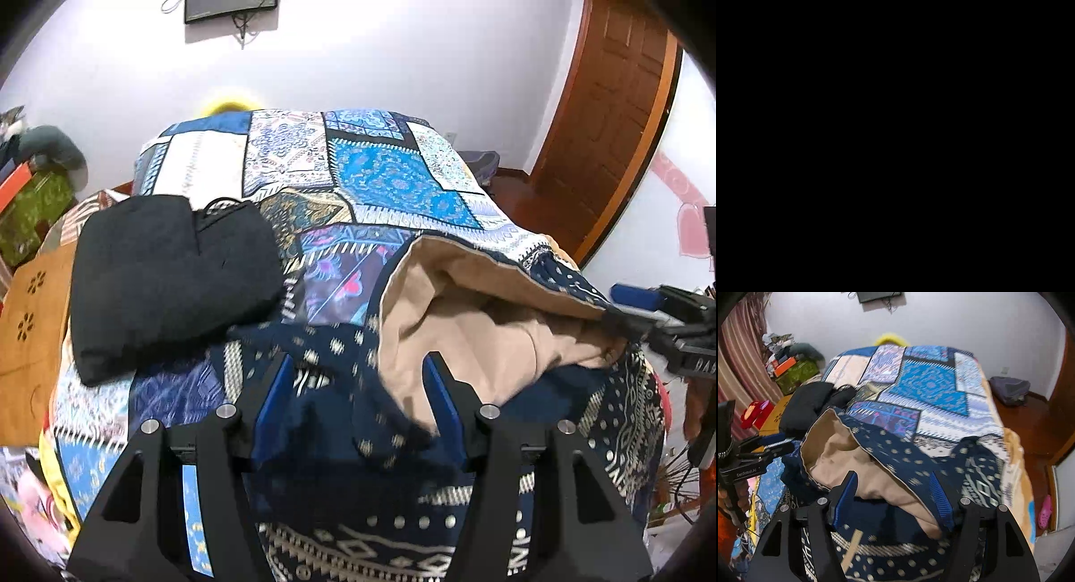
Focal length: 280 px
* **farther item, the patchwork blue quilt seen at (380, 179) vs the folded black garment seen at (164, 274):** the patchwork blue quilt
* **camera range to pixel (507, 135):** 152.3 centimetres
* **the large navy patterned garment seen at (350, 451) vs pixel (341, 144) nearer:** the large navy patterned garment seen at (350, 451)
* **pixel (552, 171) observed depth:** 153.2 centimetres
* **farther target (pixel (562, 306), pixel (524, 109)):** pixel (524, 109)
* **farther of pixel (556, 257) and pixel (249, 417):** pixel (556, 257)
